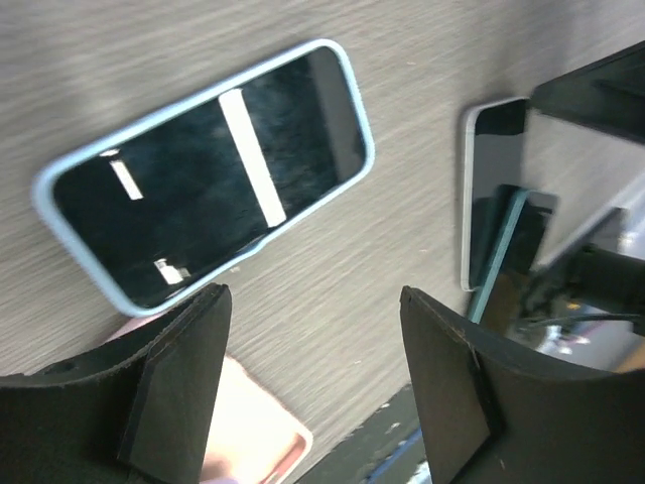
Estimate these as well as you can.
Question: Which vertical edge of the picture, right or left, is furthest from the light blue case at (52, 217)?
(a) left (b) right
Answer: b

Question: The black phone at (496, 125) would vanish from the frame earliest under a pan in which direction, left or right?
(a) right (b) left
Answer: b

